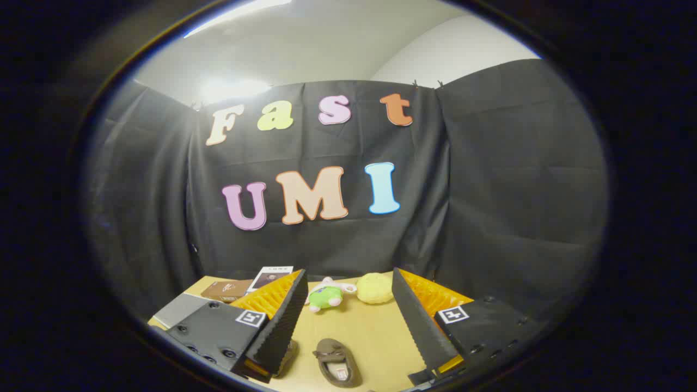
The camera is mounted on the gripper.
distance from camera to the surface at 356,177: 39 inches
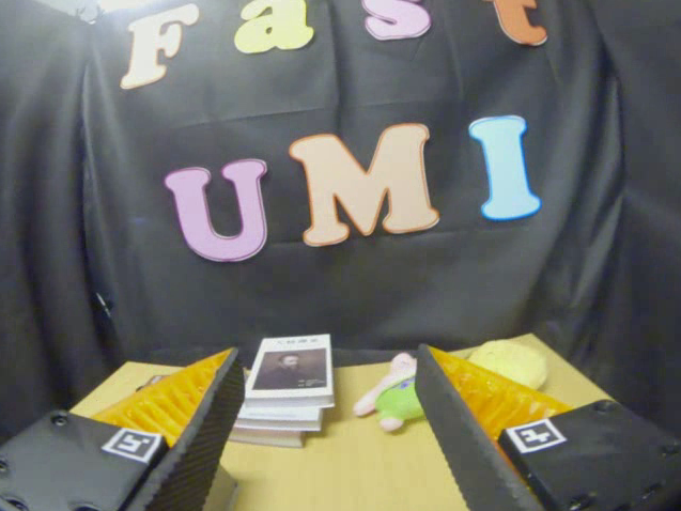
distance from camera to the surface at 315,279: 39 inches
